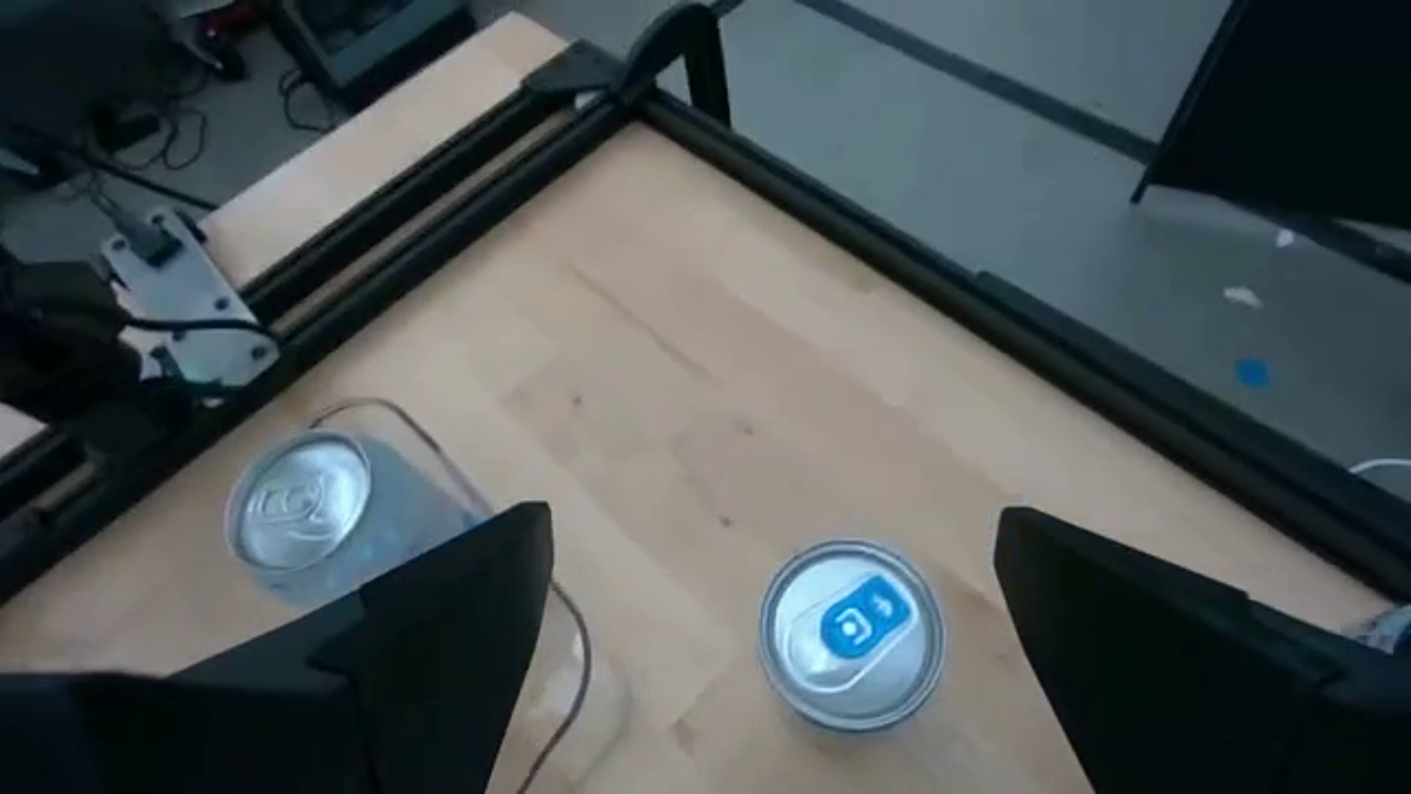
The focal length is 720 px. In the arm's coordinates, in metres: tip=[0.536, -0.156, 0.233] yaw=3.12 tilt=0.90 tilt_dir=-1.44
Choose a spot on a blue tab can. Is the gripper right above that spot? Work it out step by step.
Blue tab can: at (849, 616)
Where the gripper would land: (816, 652)
Offset right in the image ≈ 0.010 m
Offset up in the image ≈ 0.009 m
Image right, in the arm's axes = (cos(yaw), sin(yaw)) = (cos(3.12), sin(3.12)) = (-1.000, 0.022)
Image up, in the arm's axes = (-sin(yaw), cos(yaw)) = (-0.022, -1.000)
Move = offset right × image right + offset up × image up = 0.010 × (-1.000, 0.022) + 0.009 × (-0.022, -1.000) = (-0.010, -0.009) m
Target = tip + move = (0.536, -0.156) + (-0.010, -0.009) = (0.526, -0.165) m
Length of the move = √((-0.010)² + (-0.009)²) = 0.013 m
Lined up (within 0.02 m)? 0.013 < 0.02, so yes
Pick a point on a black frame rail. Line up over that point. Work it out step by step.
Black frame rail: at (1330, 508)
Where the gripper would land: (816, 652)
Offset right in the image ≈ 0.216 m
Offset up in the image ≈ 0.075 m
Image right, in the arm's axes = (cos(yaw), sin(yaw)) = (cos(3.12), sin(3.12)) = (-1.000, 0.022)
Image up, in the arm's axes = (-sin(yaw), cos(yaw)) = (-0.022, -1.000)
Move = offset right × image right + offset up × image up = 0.216 × (-1.000, 0.022) + 0.075 × (-0.022, -1.000) = (-0.218, -0.070) m
Target = tip + move = (0.536, -0.156) + (-0.218, -0.070) = (0.318, -0.226) m
Length of the move = √((-0.218)² + (-0.070)²) = 0.229 m
Lined up before the move (within 0.02 m)? 0.229 ≥ 0.02, so no
